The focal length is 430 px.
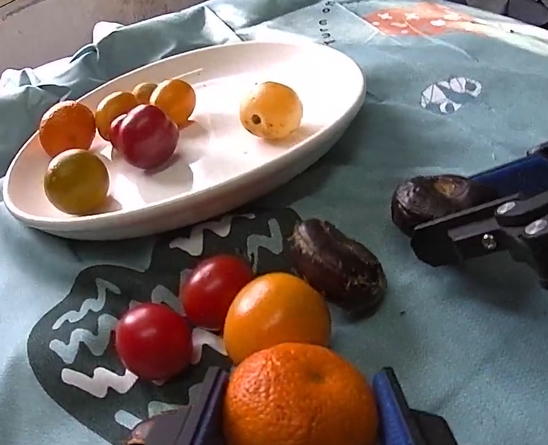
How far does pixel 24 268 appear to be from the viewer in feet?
0.73

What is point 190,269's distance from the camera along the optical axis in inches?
7.41

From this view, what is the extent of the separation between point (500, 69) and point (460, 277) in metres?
0.22

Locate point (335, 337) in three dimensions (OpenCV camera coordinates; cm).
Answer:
(2.4, 4.5, 16.1)

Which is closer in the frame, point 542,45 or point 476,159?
point 476,159

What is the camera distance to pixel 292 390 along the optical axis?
99 millimetres

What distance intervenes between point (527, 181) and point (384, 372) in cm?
11.9

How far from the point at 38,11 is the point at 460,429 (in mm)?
1150

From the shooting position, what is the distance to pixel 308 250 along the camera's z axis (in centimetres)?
15.6

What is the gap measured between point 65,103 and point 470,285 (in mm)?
294

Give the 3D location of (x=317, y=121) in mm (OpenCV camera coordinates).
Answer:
(28, -65, 268)

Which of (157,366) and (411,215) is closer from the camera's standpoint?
(157,366)

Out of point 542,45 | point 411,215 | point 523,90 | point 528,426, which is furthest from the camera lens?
point 542,45

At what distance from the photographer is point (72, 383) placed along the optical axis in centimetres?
15.5

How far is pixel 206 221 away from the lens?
206mm

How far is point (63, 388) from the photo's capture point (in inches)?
6.08

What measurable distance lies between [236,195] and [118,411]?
10.7cm

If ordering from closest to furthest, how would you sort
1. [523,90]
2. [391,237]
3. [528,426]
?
[528,426], [391,237], [523,90]

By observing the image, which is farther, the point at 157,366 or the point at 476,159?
the point at 476,159

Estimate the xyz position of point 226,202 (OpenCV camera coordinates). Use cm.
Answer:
(-2.2, -0.9, 19.4)

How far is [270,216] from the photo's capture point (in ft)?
0.66

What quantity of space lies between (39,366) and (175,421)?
11.0 cm

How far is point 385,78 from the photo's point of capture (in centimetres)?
31.2
